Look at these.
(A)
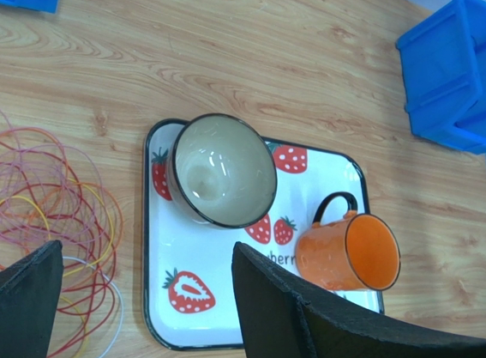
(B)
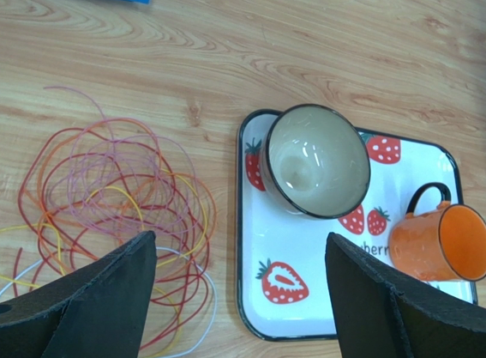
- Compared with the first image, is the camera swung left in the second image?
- yes
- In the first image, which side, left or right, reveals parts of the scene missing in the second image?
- right
